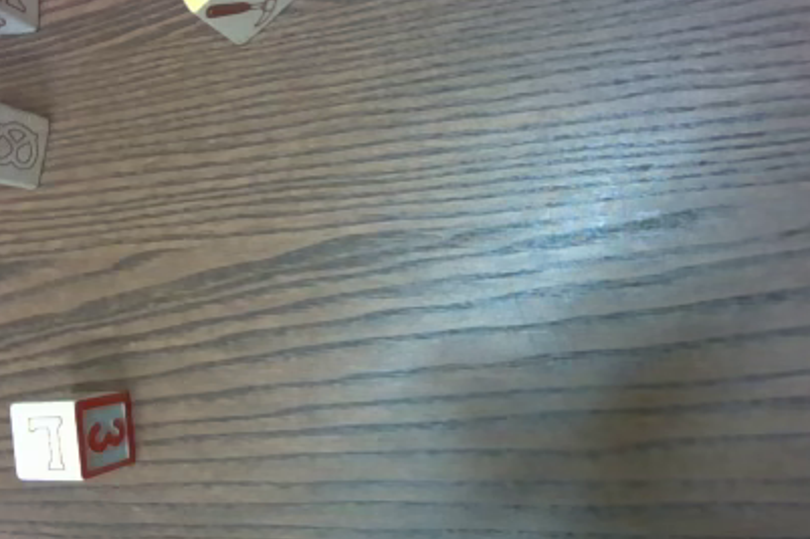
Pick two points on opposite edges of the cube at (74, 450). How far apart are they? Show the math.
Actual span ≈ 2.9 cm
Edge pixels: (69, 399), (78, 480)
Span in pixels = √((78 - 69)² + (480 - 399)²) = 81 px
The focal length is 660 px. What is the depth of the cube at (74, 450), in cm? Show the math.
Distance = focal length × actual span / span in pixels = 660 × 2.9 / 81 = 23.6 cm
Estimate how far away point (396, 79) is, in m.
0.220
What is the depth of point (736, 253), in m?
0.190
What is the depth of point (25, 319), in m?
0.278
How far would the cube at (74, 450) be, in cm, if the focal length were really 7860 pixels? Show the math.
Distance = focal length × actual span / span in pixels = 7860 × 2.9 / 81 = 281.4 cm
